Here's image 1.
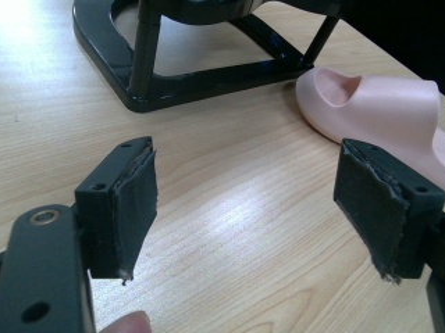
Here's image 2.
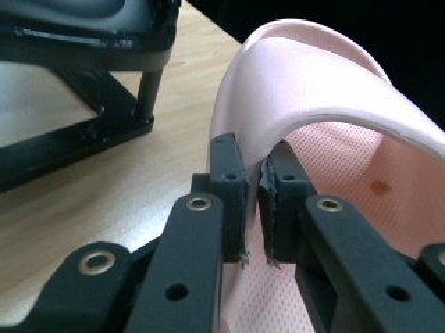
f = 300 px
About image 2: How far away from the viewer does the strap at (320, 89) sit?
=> About 96 mm
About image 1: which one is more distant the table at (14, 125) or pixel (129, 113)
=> Pixel (129, 113)
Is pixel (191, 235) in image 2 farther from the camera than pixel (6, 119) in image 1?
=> No
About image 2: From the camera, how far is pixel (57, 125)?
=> About 262 mm
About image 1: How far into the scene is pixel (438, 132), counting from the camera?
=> About 359 mm
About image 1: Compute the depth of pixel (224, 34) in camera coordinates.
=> About 407 mm
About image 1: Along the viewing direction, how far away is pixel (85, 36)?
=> About 286 mm
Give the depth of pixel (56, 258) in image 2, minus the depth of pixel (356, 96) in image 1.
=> -103 mm
